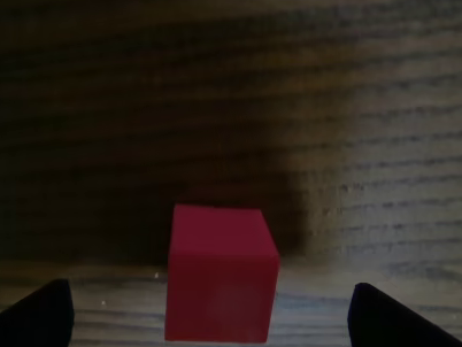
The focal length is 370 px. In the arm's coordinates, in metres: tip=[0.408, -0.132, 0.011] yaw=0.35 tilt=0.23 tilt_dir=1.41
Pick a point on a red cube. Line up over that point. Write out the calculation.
Red cube: pixel (222, 272)
Where the gripper would land: (206, 305)
Error right in the picture ≈ 0.003 m
Error up in the picture ≈ 0.015 m
Picture right, in the arm's axes = (cos(yaw), sin(yaw)) = (cos(0.35), sin(0.35)) = (0.939, 0.343)
Picture up, in the arm's axes = (-sin(yaw), cos(yaw)) = (-0.343, 0.939)
Move = error right × picture right + error up × picture up = 0.003 × (0.939, 0.343) + 0.015 × (-0.343, 0.939) = (-0.002, 0.015) m
New position = tip + move = (0.408, -0.132) + (-0.002, 0.015) = (0.406, -0.117) m
Length of the move = √((-0.002)² + 0.015²) = 0.015 m
Already lined up (within 0.02 m)? 0.015 < 0.02, so yes
